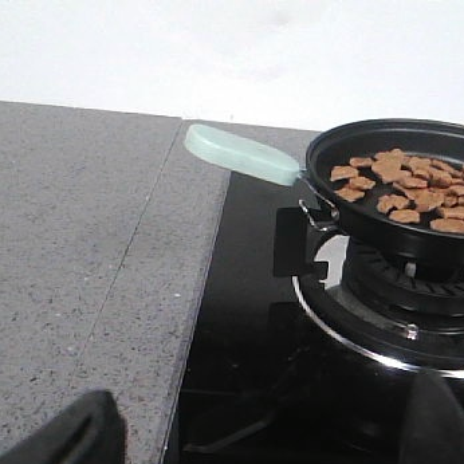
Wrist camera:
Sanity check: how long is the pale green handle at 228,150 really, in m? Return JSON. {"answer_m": 0.063}
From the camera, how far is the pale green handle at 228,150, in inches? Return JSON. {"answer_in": 13.1}
